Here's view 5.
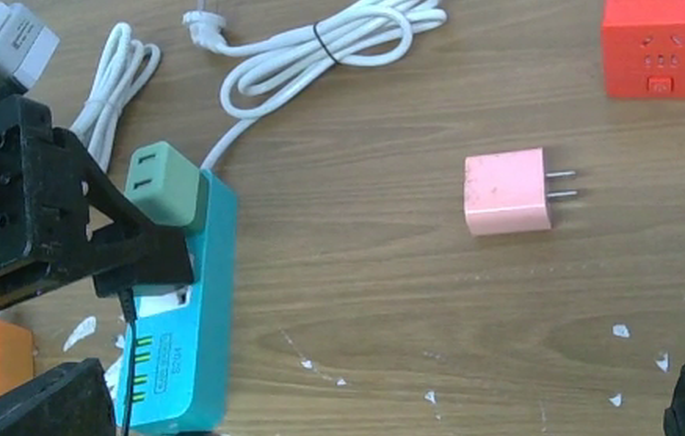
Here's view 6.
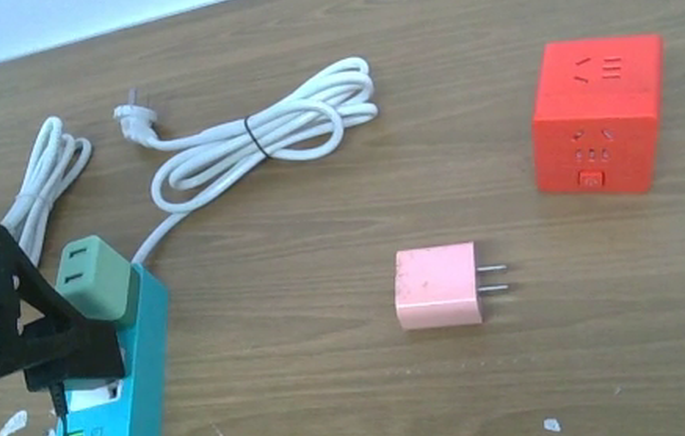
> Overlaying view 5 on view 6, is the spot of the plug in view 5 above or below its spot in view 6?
Above.
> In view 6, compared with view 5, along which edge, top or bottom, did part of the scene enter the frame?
Top.
